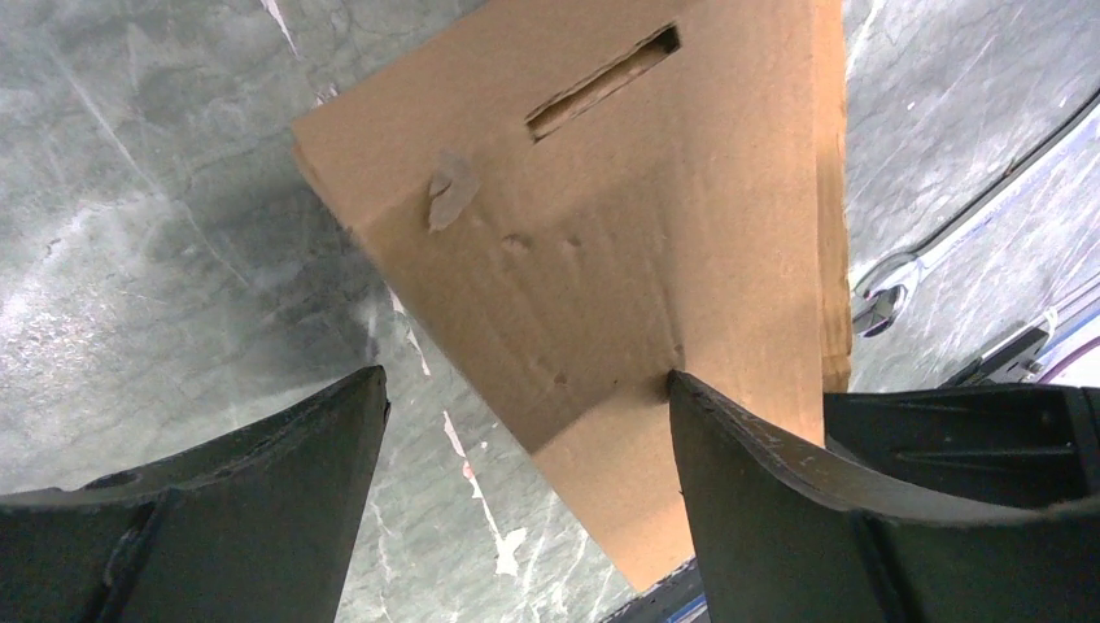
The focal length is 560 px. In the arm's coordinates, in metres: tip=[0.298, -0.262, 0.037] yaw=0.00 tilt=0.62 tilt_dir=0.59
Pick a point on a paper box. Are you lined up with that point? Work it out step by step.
Paper box: at (575, 171)
Going straight down, the gripper lands at: (525, 380)
Offset right in the image ≈ -0.002 m
Offset up in the image ≈ 0.063 m
Image right, in the arm's axes = (cos(yaw), sin(yaw)) = (cos(0.00), sin(0.00)) = (1.000, 0.000)
Image up, in the arm's axes = (-sin(yaw), cos(yaw)) = (0.000, 1.000)
Move = offset right * image right + offset up * image up = -0.002 * (1.000, 0.000) + 0.063 * (0.000, 1.000) = (-0.002, 0.063) m
Target = tip + move = (0.298, -0.262) + (-0.002, 0.063) = (0.296, -0.199) m
Distance to move = sqrt((-0.002)^2 + 0.063^2) = 0.063 m
Lined up (within 0.02 m)? 0.063 >= 0.02, so no
